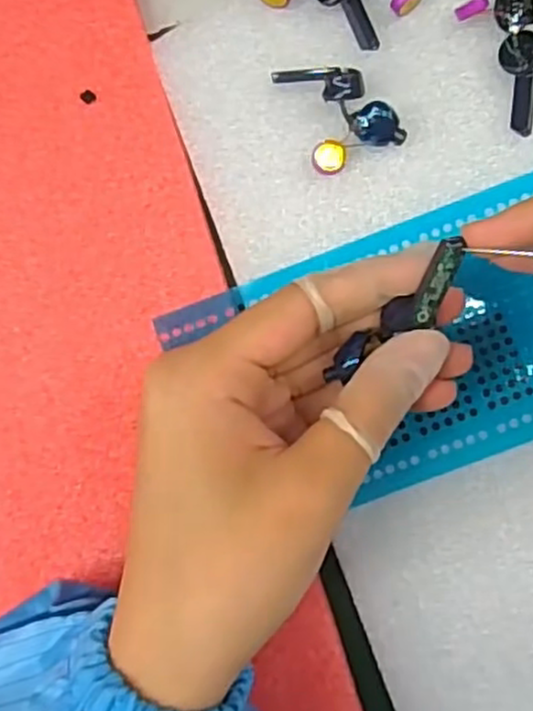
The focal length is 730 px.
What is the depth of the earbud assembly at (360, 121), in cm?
25.9
